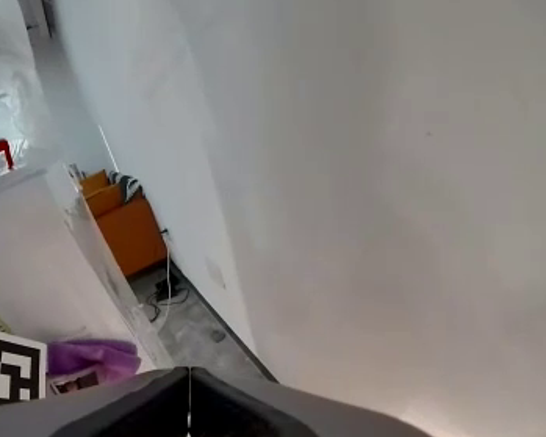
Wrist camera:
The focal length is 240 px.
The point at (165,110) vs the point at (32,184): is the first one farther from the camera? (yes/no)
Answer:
yes
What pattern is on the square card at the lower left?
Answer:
black and white blocky marker
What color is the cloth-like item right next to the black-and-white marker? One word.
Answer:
purple
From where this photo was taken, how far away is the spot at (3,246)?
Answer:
approx. 5.1 inches
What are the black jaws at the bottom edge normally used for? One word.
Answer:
gripping
